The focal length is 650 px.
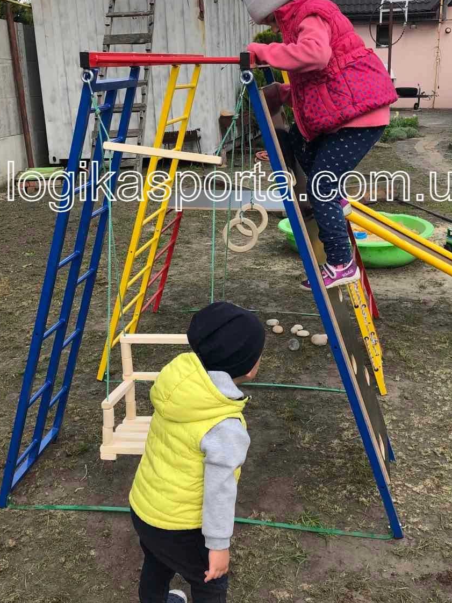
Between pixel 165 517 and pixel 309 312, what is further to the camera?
pixel 309 312

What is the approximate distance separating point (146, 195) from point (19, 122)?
24.0 feet

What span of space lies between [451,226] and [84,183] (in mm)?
5133

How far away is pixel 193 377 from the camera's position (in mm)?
1719

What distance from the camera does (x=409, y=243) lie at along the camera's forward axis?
3.70 meters

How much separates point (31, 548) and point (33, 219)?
549 cm

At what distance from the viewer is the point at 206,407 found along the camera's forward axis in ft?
5.60

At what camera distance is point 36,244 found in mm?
6457

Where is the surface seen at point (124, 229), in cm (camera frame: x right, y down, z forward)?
(-107, -76, 687)

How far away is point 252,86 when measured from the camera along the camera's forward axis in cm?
220

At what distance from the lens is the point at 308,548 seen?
2.44 meters

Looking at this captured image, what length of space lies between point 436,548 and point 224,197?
11.3 ft

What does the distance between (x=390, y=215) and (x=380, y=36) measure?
15451mm

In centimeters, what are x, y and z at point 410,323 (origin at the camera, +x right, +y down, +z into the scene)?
(126, 15, 442)

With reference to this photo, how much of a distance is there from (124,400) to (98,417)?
0.30 meters

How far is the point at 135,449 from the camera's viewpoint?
2.50m

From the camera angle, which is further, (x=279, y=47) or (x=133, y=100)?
(x=133, y=100)

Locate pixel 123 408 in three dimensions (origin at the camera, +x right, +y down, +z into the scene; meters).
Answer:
(-0.55, 0.58, 3.59)

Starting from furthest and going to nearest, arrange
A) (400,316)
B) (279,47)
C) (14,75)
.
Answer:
1. (14,75)
2. (400,316)
3. (279,47)

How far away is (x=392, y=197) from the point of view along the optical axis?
26.0ft

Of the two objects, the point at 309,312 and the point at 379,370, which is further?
the point at 309,312

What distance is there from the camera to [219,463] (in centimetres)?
171

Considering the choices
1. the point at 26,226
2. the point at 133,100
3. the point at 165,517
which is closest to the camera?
the point at 165,517
